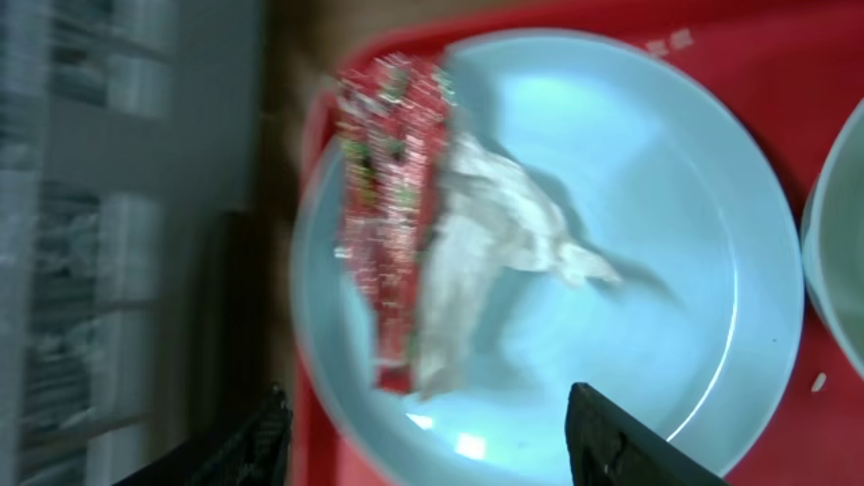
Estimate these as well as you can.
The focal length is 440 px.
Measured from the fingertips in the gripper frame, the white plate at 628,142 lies seventy-five millimetres right, thirty-seven millimetres up and ninety-three millimetres forward.
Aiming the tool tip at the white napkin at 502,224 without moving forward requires twenty-nine millimetres right and six millimetres up.
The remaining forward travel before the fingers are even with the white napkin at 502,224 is eighty-eight millimetres.
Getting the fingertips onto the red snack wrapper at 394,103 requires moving fourteen millimetres left, forty-eight millimetres up and one hundred eighteen millimetres forward.
